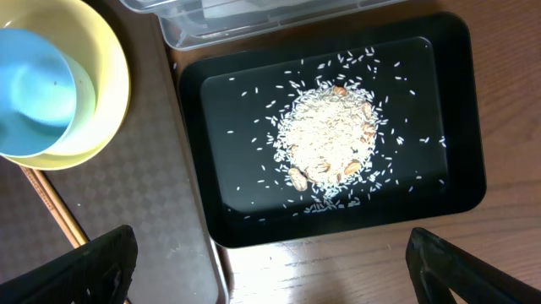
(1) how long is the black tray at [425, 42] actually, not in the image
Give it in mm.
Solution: 279
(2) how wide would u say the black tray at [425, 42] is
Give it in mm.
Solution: 196
